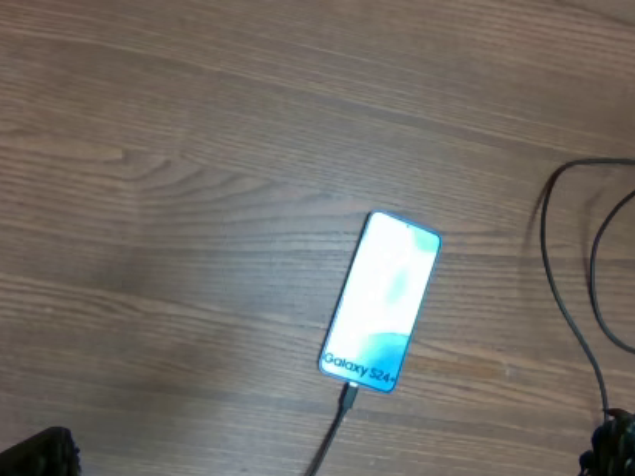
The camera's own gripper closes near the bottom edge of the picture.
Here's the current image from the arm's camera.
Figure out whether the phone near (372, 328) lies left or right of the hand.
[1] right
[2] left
1
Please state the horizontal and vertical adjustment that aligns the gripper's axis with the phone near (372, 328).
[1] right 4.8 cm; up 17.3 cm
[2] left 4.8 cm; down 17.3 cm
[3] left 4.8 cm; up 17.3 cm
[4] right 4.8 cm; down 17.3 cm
4
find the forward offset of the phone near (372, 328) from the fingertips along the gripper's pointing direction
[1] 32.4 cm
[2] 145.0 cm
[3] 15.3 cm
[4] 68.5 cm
1
